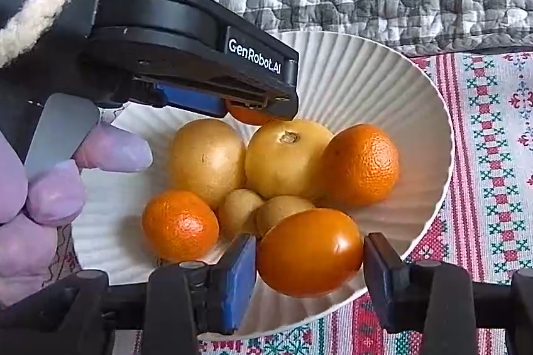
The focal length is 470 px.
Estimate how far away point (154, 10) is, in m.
0.103
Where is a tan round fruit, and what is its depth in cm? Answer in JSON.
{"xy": [208, 152], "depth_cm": 23.8}
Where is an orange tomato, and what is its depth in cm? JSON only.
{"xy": [310, 251], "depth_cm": 13.2}
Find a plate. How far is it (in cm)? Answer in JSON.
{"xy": [351, 81], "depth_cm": 28.4}
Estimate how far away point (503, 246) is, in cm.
20.9
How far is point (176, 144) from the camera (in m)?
0.243
